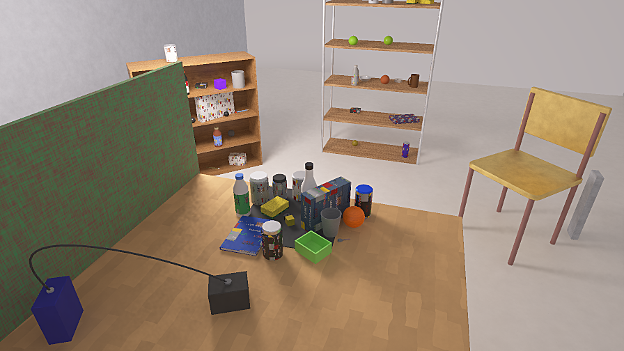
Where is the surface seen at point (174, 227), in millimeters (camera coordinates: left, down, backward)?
(515, 194, -1427)

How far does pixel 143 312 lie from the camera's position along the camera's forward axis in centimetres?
108.1

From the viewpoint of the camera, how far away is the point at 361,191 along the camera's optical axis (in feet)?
4.671

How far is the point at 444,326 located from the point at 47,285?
3.413 ft

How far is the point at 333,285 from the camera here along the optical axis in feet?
3.852

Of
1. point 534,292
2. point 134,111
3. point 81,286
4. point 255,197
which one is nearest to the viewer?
point 81,286

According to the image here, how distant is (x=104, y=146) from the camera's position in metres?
1.230

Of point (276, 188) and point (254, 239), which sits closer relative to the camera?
point (254, 239)

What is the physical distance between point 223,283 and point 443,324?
0.620m

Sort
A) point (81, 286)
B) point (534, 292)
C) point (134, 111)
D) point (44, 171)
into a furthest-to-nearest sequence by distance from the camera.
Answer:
point (534, 292) > point (134, 111) > point (81, 286) > point (44, 171)

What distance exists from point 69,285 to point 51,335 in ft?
0.403

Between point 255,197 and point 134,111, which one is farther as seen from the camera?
point 255,197

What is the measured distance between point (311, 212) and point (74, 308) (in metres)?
0.749

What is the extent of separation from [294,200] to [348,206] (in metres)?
0.241

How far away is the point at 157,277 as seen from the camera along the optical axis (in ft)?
3.939

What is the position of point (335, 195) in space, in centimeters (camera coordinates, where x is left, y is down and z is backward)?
(-8.5, 7.3, -139.4)

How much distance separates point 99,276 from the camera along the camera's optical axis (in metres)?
1.203

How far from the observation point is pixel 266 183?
1.511m

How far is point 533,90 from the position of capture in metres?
2.178

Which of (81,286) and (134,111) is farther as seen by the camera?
(134,111)

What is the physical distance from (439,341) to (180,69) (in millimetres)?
1341

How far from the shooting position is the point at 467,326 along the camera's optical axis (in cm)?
104.3

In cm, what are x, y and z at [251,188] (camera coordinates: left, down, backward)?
(23.9, 5.1, -151.5)
